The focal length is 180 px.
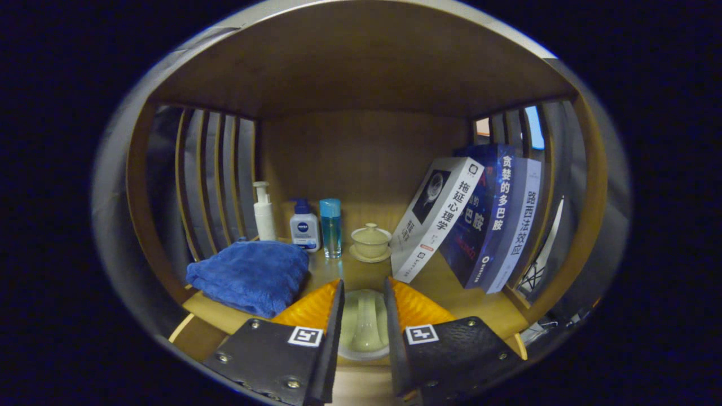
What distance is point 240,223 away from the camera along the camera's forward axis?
335 millimetres

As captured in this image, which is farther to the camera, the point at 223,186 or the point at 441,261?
the point at 441,261

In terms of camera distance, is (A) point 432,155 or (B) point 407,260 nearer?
(B) point 407,260

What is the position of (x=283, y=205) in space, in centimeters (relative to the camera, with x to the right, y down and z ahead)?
(-20.8, -1.5, 43.4)

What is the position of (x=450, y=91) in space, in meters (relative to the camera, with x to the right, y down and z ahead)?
(0.136, -0.218, 0.210)

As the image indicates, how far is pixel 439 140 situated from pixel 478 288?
36.4 cm

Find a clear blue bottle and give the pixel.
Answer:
(330, 225)

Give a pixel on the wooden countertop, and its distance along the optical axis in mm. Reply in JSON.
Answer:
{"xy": [485, 313], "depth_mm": 188}

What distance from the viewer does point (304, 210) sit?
36.2 cm

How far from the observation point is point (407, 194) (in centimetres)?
41.7

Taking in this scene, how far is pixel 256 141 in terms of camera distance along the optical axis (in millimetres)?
366

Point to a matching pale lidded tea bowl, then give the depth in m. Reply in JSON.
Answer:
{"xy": [370, 239], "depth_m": 0.334}

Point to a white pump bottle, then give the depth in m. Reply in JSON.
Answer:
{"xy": [263, 215], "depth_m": 0.353}

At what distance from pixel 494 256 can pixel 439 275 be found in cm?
11.8

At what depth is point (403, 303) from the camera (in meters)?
0.093

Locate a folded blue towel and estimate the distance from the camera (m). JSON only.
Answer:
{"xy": [250, 276], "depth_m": 0.197}

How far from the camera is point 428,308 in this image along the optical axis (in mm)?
84

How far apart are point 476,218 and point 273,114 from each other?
479 mm

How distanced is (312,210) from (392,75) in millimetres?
363

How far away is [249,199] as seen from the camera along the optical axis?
373 millimetres

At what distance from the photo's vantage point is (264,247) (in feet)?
0.926

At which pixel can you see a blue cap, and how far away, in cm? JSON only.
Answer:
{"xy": [302, 206], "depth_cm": 36.0}

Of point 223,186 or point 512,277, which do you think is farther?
point 223,186
